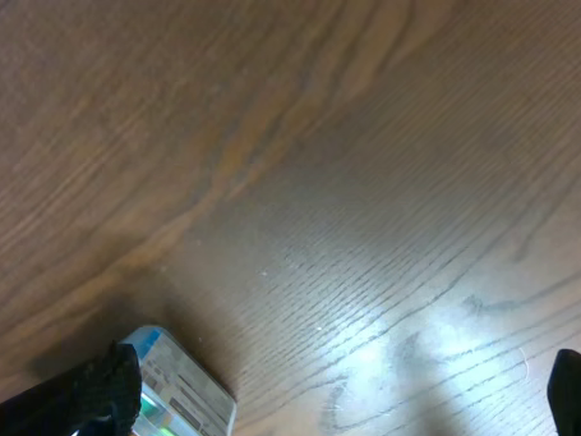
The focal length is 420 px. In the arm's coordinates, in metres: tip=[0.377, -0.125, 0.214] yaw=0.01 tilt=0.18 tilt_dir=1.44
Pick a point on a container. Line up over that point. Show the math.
Container: pixel (175, 397)
Going straight down, the gripper lands at: (337, 200)
Gap right in the picture ~ -0.121 m
Gap up in the picture ~ -0.140 m
Picture right, in the arm's axes = (cos(yaw), sin(yaw)) = (cos(0.01), sin(0.01)) = (1.000, 0.010)
Picture up, in the arm's axes = (-sin(yaw), cos(yaw)) = (-0.010, 1.000)
Move = gap right * picture right + gap up * picture up = -0.121 * (1.000, 0.010) + (-0.140) * (-0.010, 1.000) = (-0.120, -0.141) m
Target = tip + move = (0.377, -0.125) + (-0.120, -0.141) = (0.257, -0.266) m
Distance to move = sqrt((-0.120)**2 + (-0.141)**2) = 0.185 m
Already lined up (within 0.02 m)? 0.185 >= 0.02, so no
